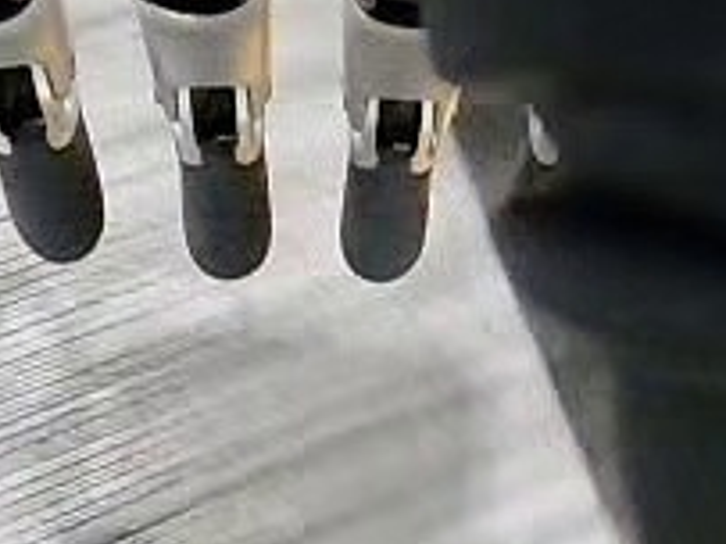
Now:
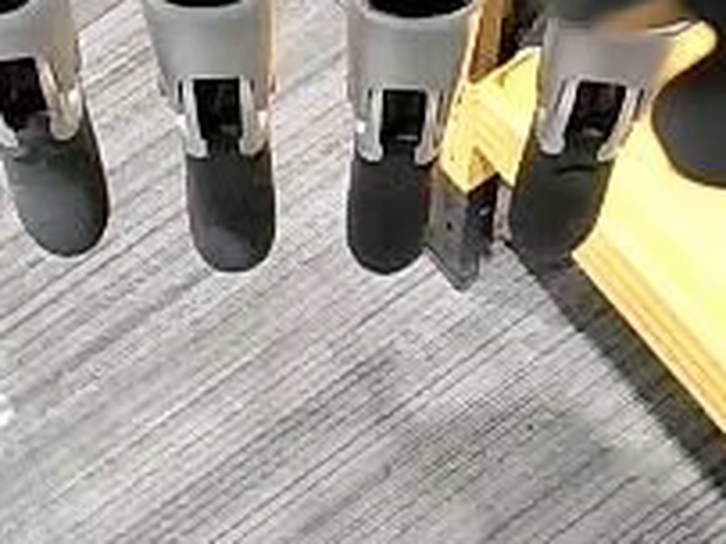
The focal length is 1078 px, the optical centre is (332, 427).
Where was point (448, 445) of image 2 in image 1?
out of view
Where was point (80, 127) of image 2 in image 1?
on the gripper
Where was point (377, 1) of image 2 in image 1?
on the gripper
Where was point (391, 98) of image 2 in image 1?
on the gripper
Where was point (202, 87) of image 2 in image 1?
on the gripper
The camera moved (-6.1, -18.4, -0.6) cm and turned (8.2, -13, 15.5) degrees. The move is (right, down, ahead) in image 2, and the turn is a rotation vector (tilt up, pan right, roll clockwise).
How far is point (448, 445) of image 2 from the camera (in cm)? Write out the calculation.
Match in image 1: out of view, so can't triangulate
Depth ≈ 66.3 cm
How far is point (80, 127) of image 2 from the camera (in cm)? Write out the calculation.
Match in image 1: it moves with the camera, so can't triangulate
Depth ≈ 15.2 cm
